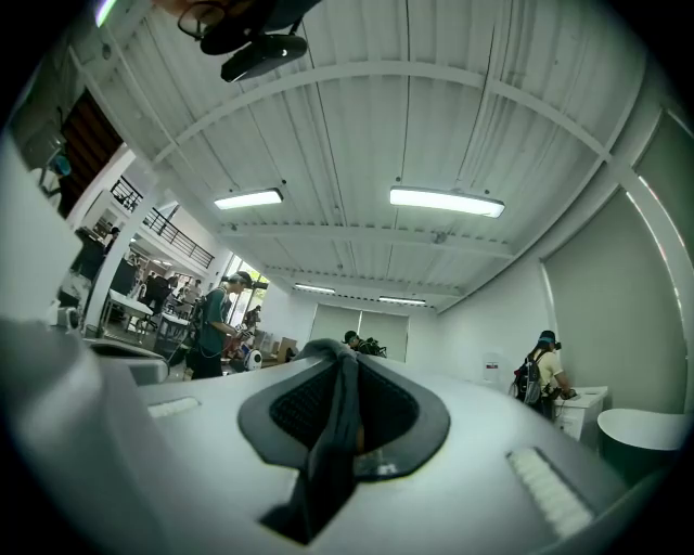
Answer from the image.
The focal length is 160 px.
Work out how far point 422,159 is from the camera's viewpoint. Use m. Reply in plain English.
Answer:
From the lens, point 422,159 is about 1.30 metres away.
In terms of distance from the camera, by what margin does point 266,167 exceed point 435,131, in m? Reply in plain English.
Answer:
Depth-wise, point 266,167 exceeds point 435,131 by 0.60 metres.
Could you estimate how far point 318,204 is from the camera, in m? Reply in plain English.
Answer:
The depth of point 318,204 is 2.10 metres.
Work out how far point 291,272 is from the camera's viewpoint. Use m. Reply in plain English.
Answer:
The depth of point 291,272 is 4.37 metres.
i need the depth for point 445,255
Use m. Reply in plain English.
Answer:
From the viewpoint of this photo, point 445,255 is 2.56 metres away.
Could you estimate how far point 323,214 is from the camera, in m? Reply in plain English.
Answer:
The camera is separated from point 323,214 by 2.26 metres.
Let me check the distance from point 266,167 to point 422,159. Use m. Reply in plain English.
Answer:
The distance separating point 266,167 and point 422,159 is roughly 1.73 metres.
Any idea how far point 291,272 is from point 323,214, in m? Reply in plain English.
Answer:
The vector from point 291,272 to point 323,214 has a length of 2.58 metres.
